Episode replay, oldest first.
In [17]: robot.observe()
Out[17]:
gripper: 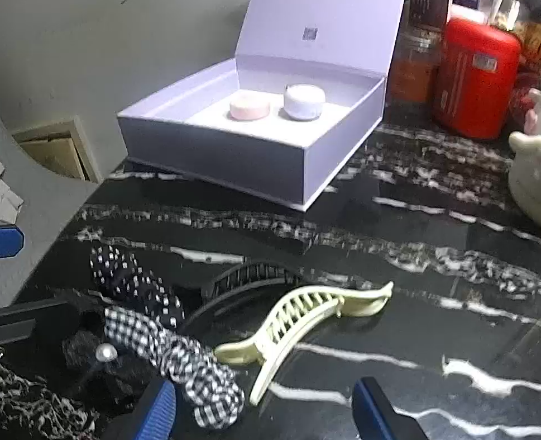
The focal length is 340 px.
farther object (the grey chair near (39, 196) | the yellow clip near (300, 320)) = the grey chair
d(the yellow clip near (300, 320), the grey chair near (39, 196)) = 0.879 metres
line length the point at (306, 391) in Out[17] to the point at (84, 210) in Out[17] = 0.268 metres
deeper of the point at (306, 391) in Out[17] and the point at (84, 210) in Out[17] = the point at (84, 210) in Out[17]
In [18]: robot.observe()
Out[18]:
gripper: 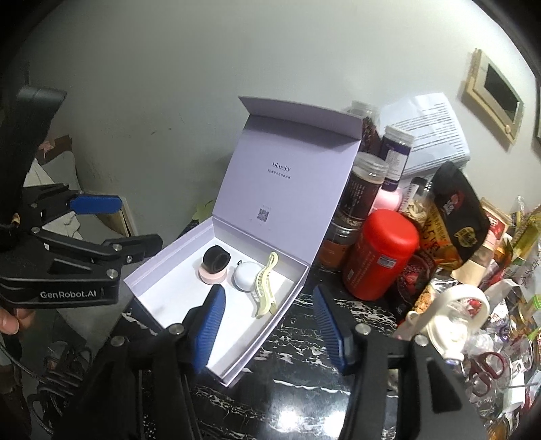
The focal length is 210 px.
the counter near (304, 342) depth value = 0.290 metres
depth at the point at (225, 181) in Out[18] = 0.395 metres
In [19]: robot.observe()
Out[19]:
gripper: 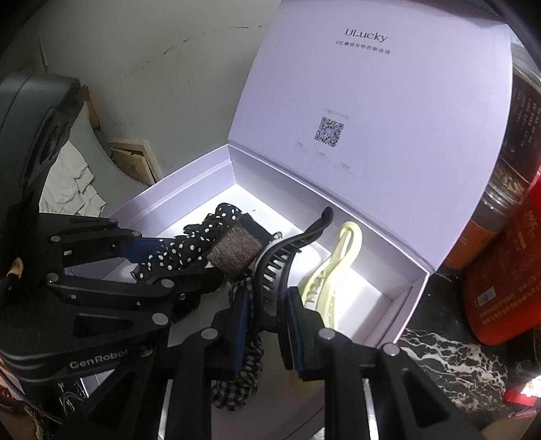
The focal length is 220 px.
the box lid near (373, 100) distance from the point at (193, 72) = 0.393 metres
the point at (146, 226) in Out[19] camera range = 0.193 metres
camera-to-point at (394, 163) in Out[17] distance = 0.335 metres
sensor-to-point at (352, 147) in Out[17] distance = 0.349 metres
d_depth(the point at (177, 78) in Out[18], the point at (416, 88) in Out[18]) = 0.120 metres
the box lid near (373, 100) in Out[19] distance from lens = 0.114 metres
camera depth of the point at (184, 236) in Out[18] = 0.364 metres
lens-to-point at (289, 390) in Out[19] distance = 0.113 metres
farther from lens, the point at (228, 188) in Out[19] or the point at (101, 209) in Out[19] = the point at (101, 209) in Out[19]
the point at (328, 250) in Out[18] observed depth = 0.374 metres
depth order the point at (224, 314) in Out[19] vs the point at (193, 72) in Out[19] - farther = the point at (193, 72) in Out[19]
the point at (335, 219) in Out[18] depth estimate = 0.347 metres
